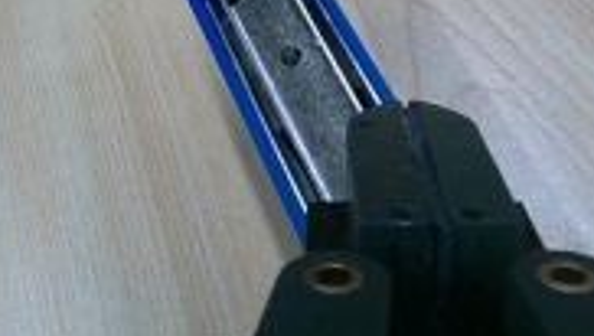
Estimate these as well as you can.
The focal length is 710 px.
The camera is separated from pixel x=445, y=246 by 79 millimetres.
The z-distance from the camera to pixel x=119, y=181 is 172 millimetres.
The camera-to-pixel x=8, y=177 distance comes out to 182 millimetres.
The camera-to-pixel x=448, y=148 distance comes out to 94 millimetres.
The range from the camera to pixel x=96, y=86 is 187 millimetres.
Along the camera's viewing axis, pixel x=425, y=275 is 81 millimetres out.
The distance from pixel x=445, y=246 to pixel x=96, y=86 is 131 millimetres.
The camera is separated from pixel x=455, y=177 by 87 millimetres.
